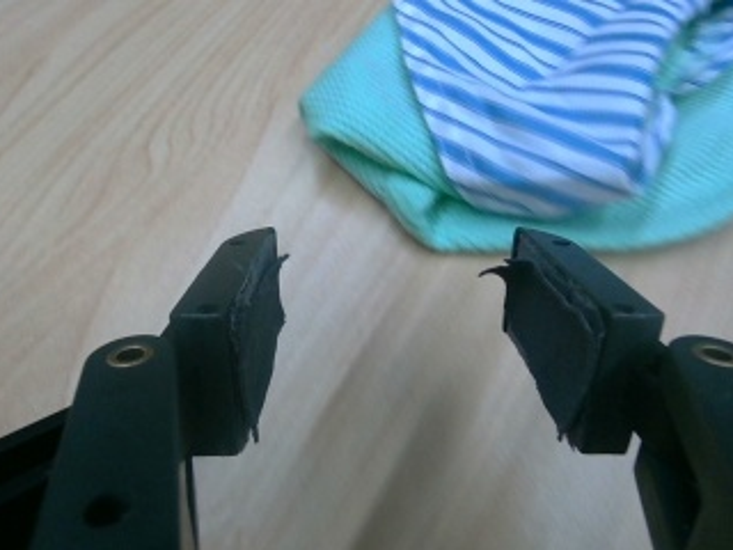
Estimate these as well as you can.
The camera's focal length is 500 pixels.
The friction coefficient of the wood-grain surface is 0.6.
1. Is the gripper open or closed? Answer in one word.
Open
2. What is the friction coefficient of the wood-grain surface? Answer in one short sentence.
The friction coefficient of the wood-grain surface is 0.6.
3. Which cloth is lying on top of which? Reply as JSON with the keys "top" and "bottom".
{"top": "blue and white striped cloth", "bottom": "teal green cloth"}
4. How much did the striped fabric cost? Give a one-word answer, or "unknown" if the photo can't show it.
Unknown
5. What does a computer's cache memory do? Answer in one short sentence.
It keeps frequently used data close to the processor so it can be accessed faster.
6. I'd like to know how much farther the surface at (225, 72) is than the green cloth seen at (482, 230) from where the camera is. (Unit: cm) Digits only.
4.1
